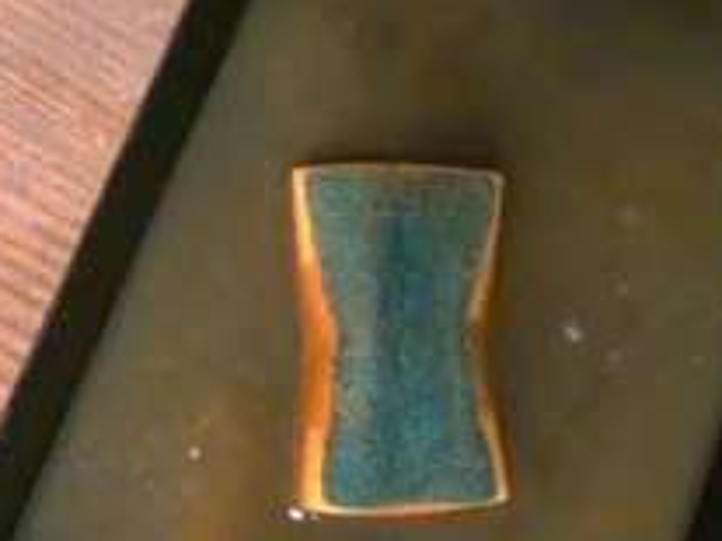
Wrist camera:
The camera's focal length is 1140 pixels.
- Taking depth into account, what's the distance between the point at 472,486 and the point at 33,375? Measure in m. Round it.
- 0.11 m
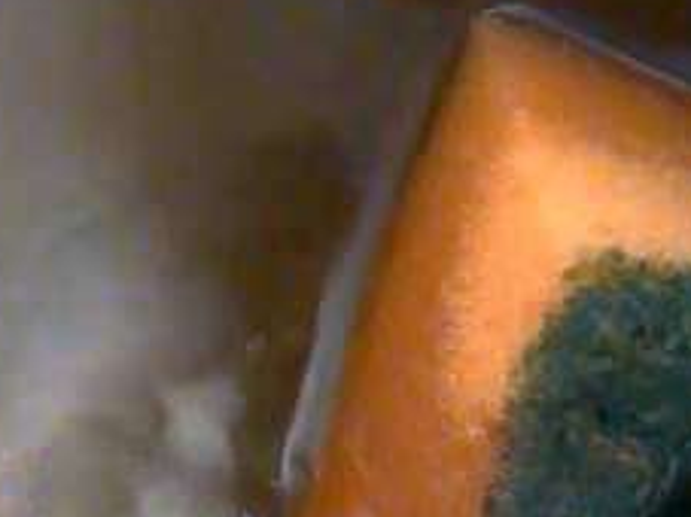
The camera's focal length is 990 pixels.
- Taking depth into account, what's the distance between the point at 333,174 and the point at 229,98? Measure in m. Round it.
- 0.01 m
